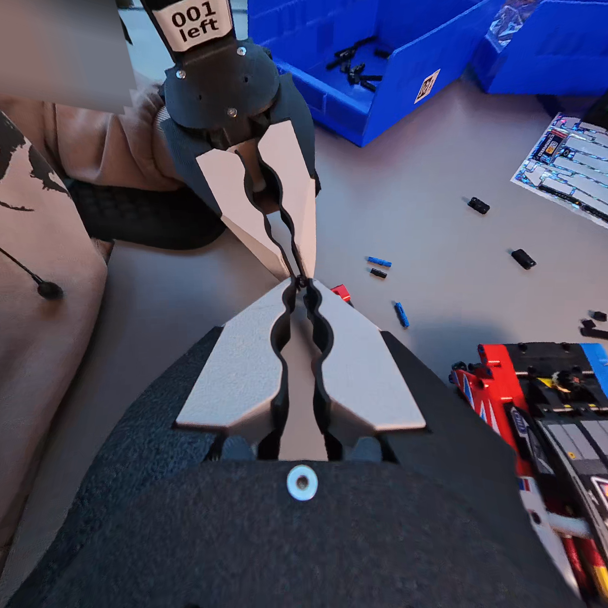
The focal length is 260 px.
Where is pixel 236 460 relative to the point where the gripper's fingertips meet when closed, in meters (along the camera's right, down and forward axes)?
(-0.015, 0.049, -0.097)

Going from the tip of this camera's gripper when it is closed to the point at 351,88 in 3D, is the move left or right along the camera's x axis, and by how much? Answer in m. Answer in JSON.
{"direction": "right", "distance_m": 0.074}

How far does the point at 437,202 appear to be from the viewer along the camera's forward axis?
0.304 meters

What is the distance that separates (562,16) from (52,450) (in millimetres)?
698

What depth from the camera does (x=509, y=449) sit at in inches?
5.94

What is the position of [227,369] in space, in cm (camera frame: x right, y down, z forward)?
(-2.3, 2.0, 7.8)

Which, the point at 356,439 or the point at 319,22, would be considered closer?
the point at 356,439

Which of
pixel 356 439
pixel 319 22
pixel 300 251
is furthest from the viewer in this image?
pixel 319 22

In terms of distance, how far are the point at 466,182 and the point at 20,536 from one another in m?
0.515

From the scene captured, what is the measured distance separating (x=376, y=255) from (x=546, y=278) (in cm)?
17.5

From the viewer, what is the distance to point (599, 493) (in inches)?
5.06

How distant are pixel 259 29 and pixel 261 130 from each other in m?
0.295

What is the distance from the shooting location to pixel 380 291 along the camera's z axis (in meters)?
0.251

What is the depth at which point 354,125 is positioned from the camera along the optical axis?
1.027 ft

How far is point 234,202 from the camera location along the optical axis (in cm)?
15.4

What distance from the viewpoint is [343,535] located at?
0.043 m

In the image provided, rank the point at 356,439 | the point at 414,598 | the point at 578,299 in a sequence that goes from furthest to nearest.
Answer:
the point at 578,299, the point at 356,439, the point at 414,598

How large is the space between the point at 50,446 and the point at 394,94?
1.537 ft

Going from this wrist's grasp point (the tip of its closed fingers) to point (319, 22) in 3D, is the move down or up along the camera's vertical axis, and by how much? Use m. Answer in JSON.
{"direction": "up", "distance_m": 0.404}

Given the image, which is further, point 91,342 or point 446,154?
point 446,154

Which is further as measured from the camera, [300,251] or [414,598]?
[300,251]

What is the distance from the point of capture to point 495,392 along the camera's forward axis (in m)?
0.168

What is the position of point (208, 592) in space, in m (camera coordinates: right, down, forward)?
(-0.014, 0.043, 0.038)

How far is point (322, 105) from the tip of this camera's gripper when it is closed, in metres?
0.284

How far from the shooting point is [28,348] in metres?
0.171

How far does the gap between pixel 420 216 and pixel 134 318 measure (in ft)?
1.034

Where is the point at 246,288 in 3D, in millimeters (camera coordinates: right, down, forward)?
(-56, -15, 247)
